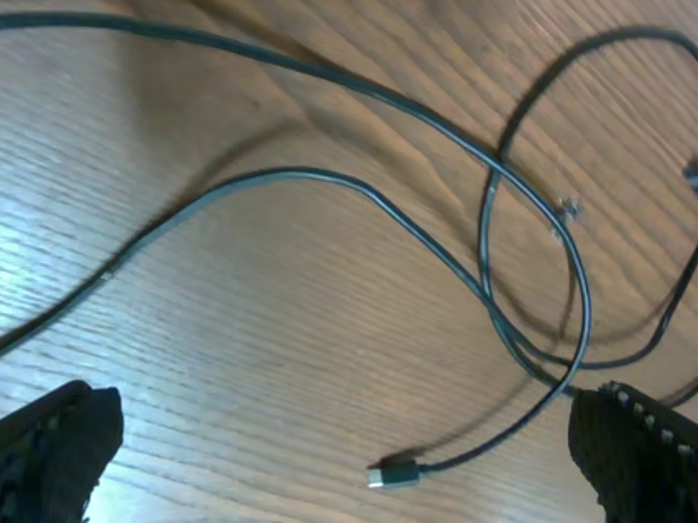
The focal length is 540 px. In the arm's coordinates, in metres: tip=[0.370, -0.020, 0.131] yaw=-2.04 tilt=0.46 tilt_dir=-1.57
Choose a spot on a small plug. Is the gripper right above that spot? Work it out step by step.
Small plug: at (398, 473)
Spot straight below the gripper: (204, 226)
Offset right in the picture ~ 0.093 m
Offset up in the picture ~ -0.147 m
Picture right, in the arm's axes = (cos(yaw), sin(yaw)) = (cos(-2.04), sin(-2.04)) = (-0.452, -0.892)
Picture up, in the arm's axes = (-sin(yaw), cos(yaw)) = (0.892, -0.452)
Move = offset right * picture right + offset up * picture up = 0.093 * (-0.452, -0.892) + (-0.147) * (0.892, -0.452) = (-0.173, -0.017) m
New position = tip + move = (0.370, -0.020) + (-0.173, -0.017) = (0.197, -0.037) m
Distance to move = sqrt((-0.173)**2 + (-0.017)**2) = 0.174 m
Lined up (within 0.02 m)? 0.174 >= 0.02, so no
